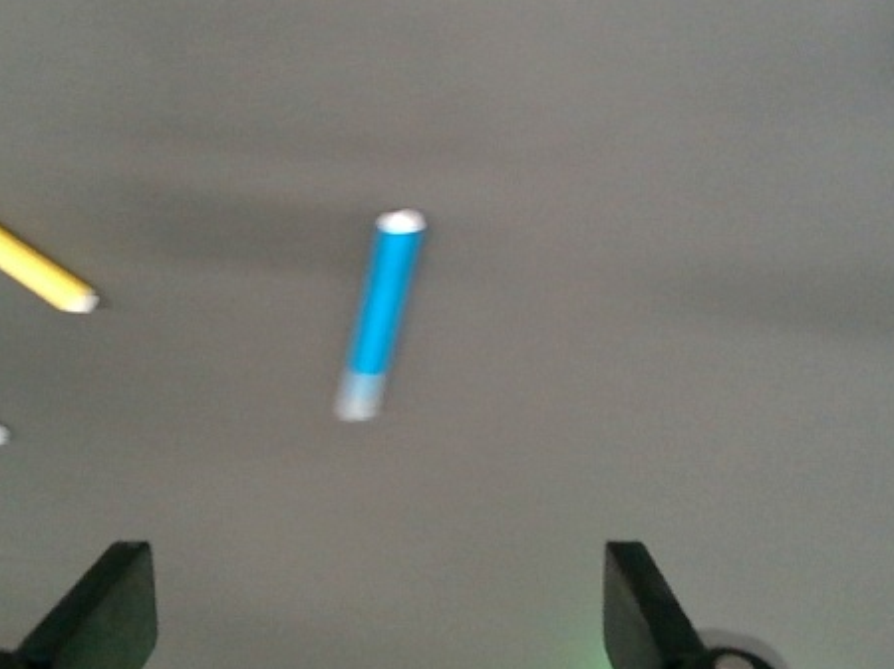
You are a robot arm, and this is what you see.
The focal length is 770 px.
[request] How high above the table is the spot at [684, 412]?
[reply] 0.0 cm
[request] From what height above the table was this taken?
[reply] 32.7 cm
